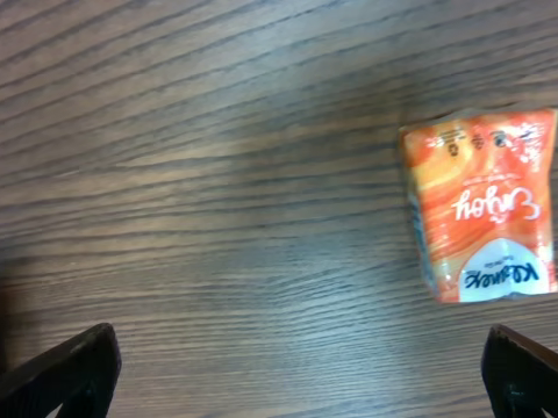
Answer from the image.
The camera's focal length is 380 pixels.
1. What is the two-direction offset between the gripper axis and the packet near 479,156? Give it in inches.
right: 2.5, up: 1.3
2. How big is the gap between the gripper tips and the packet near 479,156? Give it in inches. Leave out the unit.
3.7
